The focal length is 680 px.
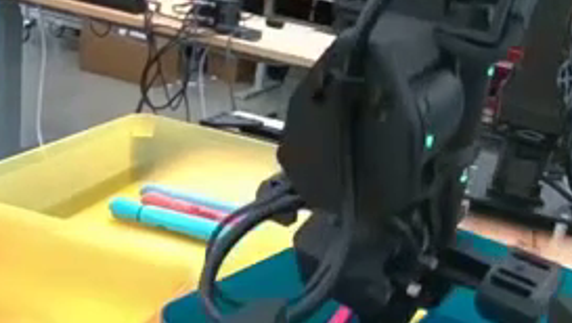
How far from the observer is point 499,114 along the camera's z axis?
69.7cm

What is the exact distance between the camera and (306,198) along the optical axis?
0.290 m

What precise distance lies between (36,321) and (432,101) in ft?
0.944

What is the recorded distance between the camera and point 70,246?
0.411 metres

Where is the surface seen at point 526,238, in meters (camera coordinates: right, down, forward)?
(0.253, 0.080, 0.684)

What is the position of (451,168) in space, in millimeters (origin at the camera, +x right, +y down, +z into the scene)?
(84, 4, 337)

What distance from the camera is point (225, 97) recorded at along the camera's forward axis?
3160 millimetres

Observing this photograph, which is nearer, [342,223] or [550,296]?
[342,223]

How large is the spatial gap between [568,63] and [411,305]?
38.2 centimetres

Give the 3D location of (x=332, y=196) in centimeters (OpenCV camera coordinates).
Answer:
(2.0, 1.5, 28.3)

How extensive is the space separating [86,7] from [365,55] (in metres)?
2.137

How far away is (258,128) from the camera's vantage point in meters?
0.862

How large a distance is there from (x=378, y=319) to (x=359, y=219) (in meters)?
0.148

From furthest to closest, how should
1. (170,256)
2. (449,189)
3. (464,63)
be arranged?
(170,256), (449,189), (464,63)

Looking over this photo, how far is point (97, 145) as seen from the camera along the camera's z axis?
598mm

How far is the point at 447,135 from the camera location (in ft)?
0.955

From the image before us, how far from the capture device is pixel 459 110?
303 mm

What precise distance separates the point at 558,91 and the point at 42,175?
1.536 feet

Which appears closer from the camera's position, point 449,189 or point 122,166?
point 449,189

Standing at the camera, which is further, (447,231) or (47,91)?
(47,91)

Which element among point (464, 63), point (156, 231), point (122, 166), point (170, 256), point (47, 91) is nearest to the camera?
point (464, 63)

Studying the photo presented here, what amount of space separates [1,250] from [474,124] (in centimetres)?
29.2

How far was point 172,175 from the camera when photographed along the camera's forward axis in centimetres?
66.7
